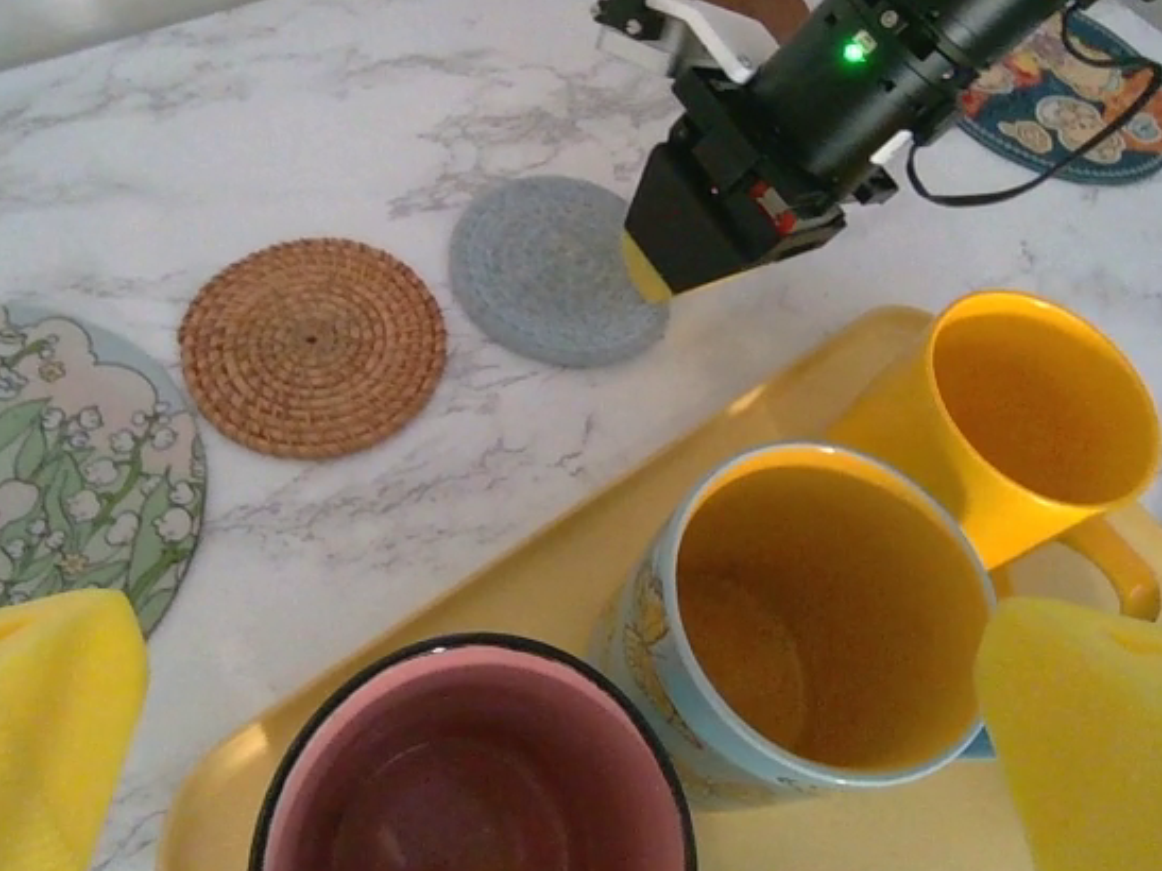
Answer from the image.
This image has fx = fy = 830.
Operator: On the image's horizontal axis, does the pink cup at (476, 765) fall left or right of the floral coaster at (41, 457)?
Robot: Right
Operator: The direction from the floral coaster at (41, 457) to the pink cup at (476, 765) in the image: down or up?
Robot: Down
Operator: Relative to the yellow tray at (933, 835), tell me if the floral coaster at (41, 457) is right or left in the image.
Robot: Left
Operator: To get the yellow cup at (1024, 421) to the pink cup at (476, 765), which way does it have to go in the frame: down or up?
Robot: Down
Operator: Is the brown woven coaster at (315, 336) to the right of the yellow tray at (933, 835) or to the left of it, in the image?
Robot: Left
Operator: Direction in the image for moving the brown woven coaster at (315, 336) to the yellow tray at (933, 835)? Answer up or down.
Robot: Down
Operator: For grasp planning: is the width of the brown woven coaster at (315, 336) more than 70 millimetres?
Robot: Yep
